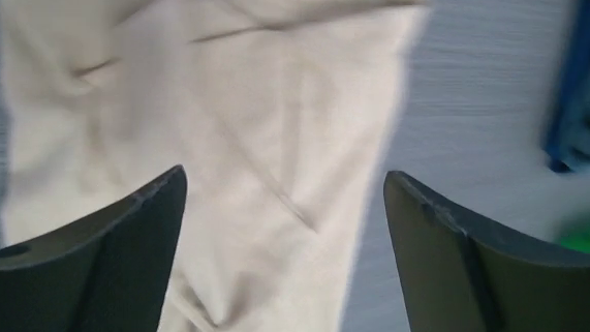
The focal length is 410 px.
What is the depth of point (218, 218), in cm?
24.6
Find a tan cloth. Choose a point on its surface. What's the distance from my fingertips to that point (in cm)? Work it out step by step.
Where the fingertips would meet: pixel (288, 173), depth ≈ 14.9 cm
Tan cloth: pixel (168, 38), depth ≈ 20.9 cm
Ahead = object depth - fingertip depth = 20.9 - 14.9 = 6.0 cm
Right of the fingertips ≈ -6.3 cm
Down from the fingertips ≈ -6.2 cm
Distance = sqrt(ahead^2 + right^2 + down^2) = sqrt(6.0^2 + (-6.3)^2 + (-6.2)^2) = 10.7 cm
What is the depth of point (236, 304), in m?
0.268
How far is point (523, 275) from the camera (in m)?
0.062
